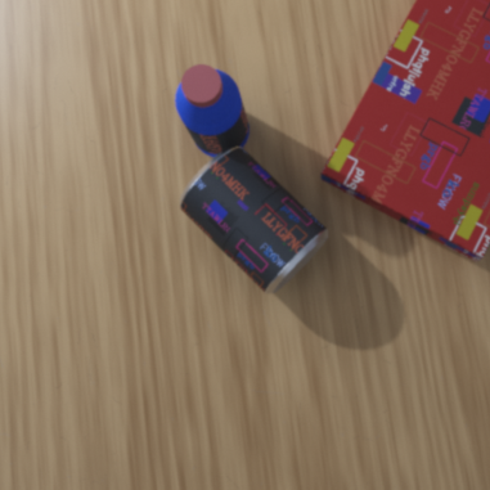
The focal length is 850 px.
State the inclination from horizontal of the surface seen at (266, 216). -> 11°
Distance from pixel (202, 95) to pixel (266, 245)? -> 0.130 m
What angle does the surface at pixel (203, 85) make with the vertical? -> 90°
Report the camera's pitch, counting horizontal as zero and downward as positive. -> 81°
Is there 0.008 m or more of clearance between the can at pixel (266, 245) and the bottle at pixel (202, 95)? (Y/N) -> N
